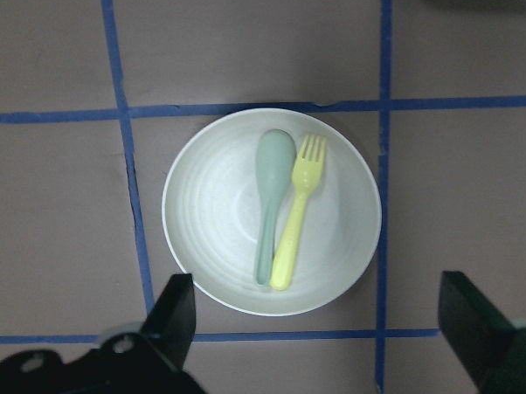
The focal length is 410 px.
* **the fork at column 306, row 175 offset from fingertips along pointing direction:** 8.4 in
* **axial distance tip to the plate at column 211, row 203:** 9.1 in
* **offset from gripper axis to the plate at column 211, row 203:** left by 3.5 in; down by 1.2 in
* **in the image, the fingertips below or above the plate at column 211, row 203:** below
